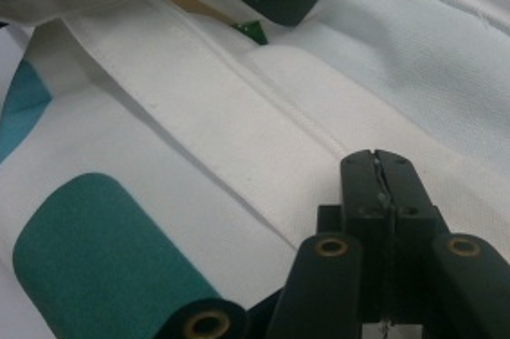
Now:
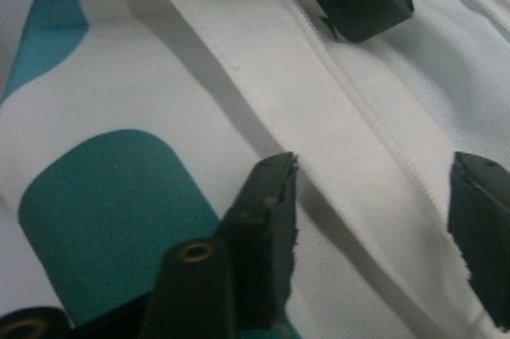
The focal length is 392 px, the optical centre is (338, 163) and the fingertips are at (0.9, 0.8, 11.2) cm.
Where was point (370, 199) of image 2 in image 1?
[292, 188]
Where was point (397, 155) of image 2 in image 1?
[319, 137]
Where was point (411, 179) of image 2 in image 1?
[336, 155]
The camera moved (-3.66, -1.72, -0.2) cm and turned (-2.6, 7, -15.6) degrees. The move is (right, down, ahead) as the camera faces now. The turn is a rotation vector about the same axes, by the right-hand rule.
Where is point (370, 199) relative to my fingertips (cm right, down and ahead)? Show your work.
Match in image 1: (292, 188)
Lens distortion: small
Corrected for the turn = (292, 188) rotated by (2.6, -7, 15.6) degrees = (240, 151)
Disparity in x = 240 - 370 = -130 px
Pixels from centre = 240 - 338 = -98 px
Depth = (focal length * move right - pixels from centre * move ahead) / disparity = (392 * (-3.66) - (-98) * (-0.2)) / (-130) = (-1434.72 - 19.6) / (-130) = -1454.32 / (-130) = 11.2 cm
Right of the camera = (x - centre x) * depth / focal length = (370 - 338) * 11.2 / 392 = 0.9 cm
Down from the camera = (y - centre y) * depth / focal length = (199 - 163) * 11.2 / 392 = 1.0 cm
From the fingertips = (right, down, depth) - fingertips = (0.9, 1.0, 11.2) - (0.9, 0.8, 11.2) = (0.0, 0.2, 0.0) cm
Between the fingers? yes
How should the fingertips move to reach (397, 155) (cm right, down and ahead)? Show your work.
Match in image 1: (319, 137)
Lens distortion: small
Corrected for the turn = (319, 137) rotated by (2.6, -7, 15.6) degrees = (281, 108)
Disparity in x = 281 - 397 = -116 px
Pixels from centre = 281 - 338 = -57 px
Depth = (focal length * move right - pixels from centre * move ahead) / disparity = (392 * (-3.66) - (-57) * (-0.2)) / (-116) = (-1434.72 - 11.4) / (-116) = -1446.12 / (-116) = 12.5 cm
Right of the camera = (x - centre x) * depth / focal length = (397 - 338) * 12.5 / 392 = 1.9 cm
Down from the camera = (y - centre y) * depth / focal length = (155 - 163) * 12.5 / 392 = -0.3 cm
From the fingertips = (right, down, depth) - fingertips = (1.9, -0.3, 12.5) - (0.9, 0.8, 11.2) = (1.0, -1.1, 1.3) cm
Between the fingers? maybe
